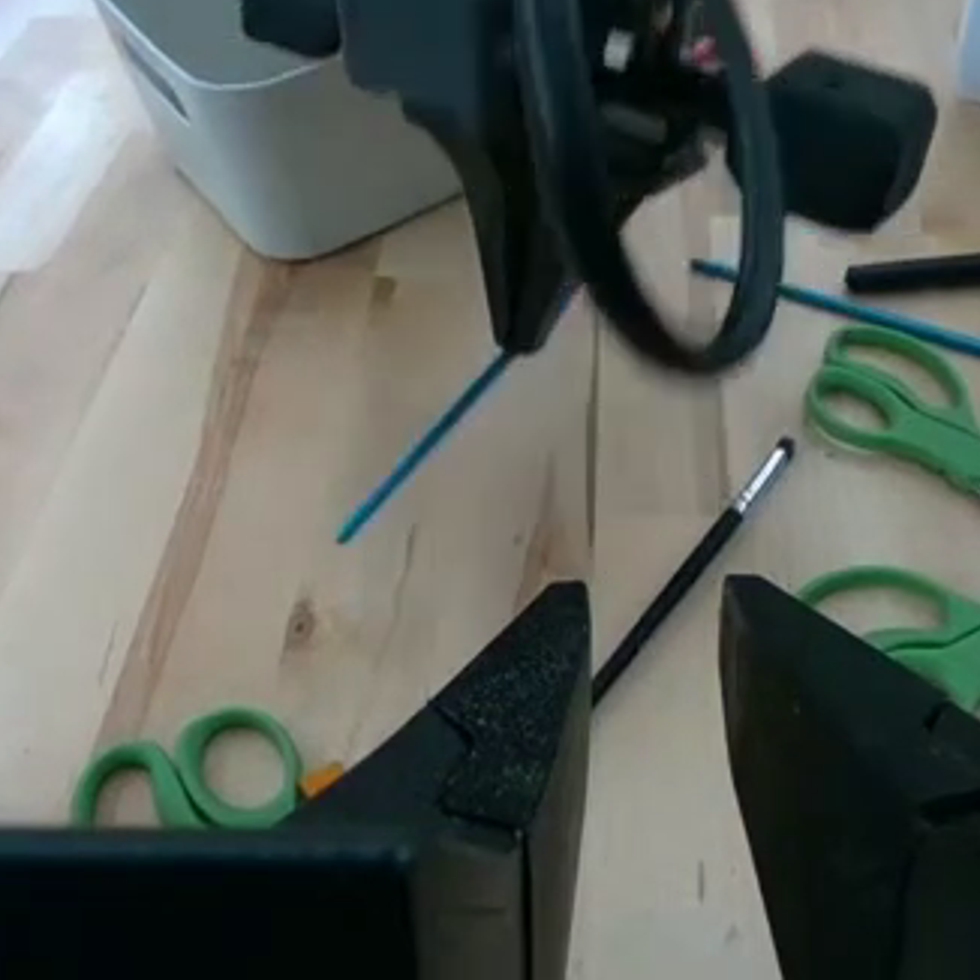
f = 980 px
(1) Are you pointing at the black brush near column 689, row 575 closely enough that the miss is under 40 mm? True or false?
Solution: false
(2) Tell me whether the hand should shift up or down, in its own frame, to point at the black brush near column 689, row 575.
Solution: down
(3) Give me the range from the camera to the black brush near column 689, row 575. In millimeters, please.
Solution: 288 mm
